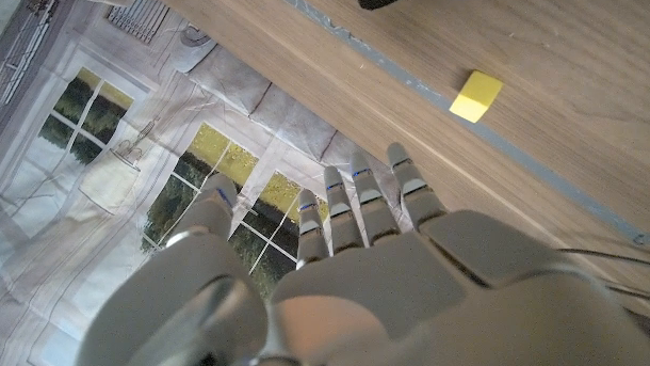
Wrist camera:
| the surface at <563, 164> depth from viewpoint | 9.6 inches |
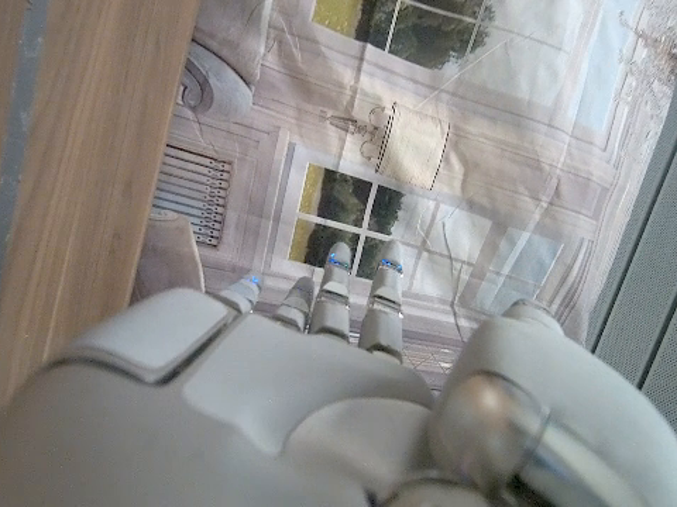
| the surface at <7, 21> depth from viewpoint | 8.5 inches |
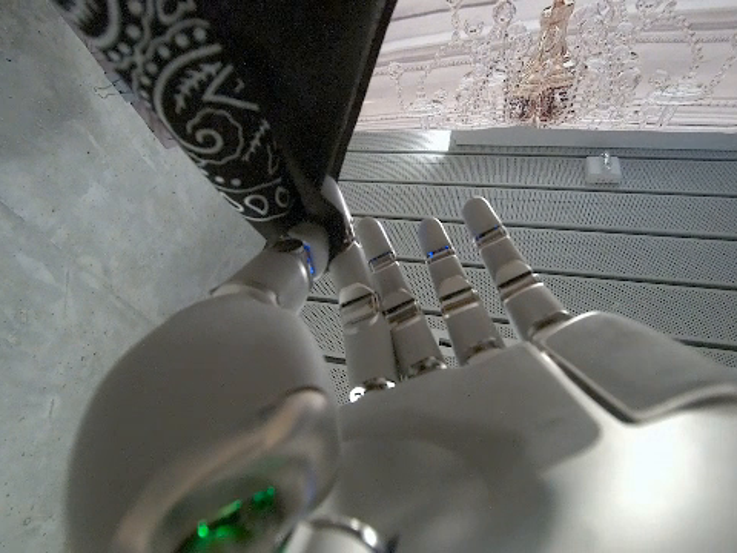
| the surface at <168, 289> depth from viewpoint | 37.6 inches |
